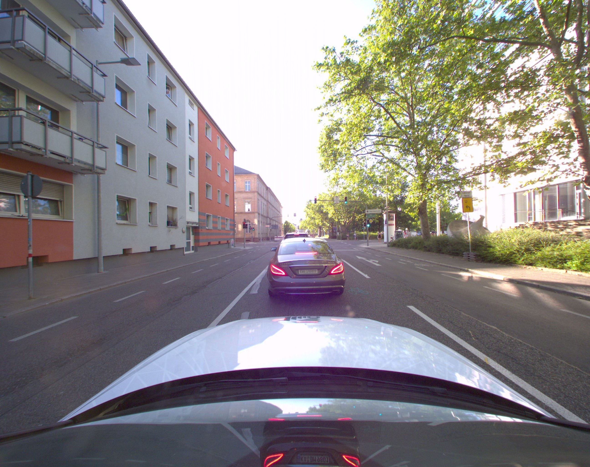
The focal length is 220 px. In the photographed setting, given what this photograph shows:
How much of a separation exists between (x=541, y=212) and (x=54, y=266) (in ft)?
114

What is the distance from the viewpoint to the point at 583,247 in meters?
7.14

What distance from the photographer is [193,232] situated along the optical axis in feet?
60.0

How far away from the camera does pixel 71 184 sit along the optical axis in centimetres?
819

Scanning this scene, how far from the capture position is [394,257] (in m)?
14.4

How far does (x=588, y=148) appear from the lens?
23.2ft

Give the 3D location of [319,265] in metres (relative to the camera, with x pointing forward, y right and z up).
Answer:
(4.62, 0.43, -0.70)

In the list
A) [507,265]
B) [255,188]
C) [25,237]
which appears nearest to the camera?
[25,237]

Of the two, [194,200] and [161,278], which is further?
[194,200]

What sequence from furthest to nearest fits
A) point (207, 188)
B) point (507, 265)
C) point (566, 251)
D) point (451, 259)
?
point (207, 188) > point (451, 259) > point (507, 265) > point (566, 251)

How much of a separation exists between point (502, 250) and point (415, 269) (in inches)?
158

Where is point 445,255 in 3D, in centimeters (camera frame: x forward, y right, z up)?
(1363, 903, -140)

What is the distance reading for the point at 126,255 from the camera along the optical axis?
36.2 feet

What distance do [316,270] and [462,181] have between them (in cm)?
1756

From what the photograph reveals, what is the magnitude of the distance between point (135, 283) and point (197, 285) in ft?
8.23

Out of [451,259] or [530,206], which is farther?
[530,206]

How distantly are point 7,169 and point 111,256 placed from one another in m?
4.69

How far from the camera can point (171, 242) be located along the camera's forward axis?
47.0ft

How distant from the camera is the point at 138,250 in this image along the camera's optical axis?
11443mm

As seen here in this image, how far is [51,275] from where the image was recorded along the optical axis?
301 inches

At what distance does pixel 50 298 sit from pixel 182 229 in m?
10.3

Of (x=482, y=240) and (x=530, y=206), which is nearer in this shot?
(x=482, y=240)

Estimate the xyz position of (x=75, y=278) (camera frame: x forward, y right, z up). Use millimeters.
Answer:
(8056, -8158, -1657)
